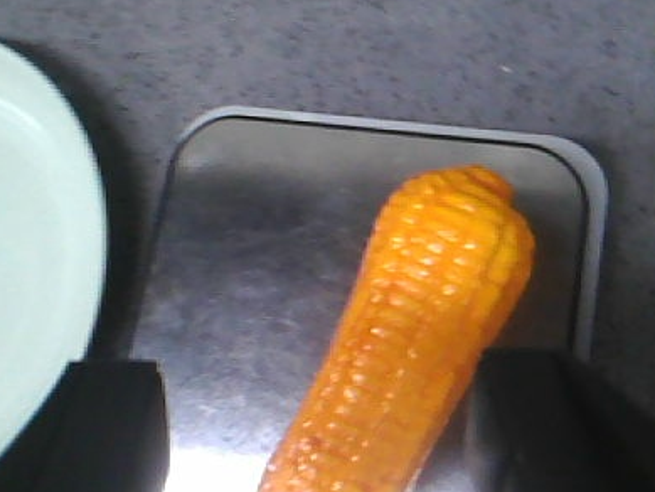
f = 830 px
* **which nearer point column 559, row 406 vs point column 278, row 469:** Point column 559, row 406.
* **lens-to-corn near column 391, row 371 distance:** 216 millimetres.
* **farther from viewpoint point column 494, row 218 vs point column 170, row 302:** Point column 170, row 302.
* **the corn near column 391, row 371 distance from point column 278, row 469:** 39 millimetres.
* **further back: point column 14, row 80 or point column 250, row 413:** Point column 14, row 80.
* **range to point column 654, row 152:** 293 millimetres.
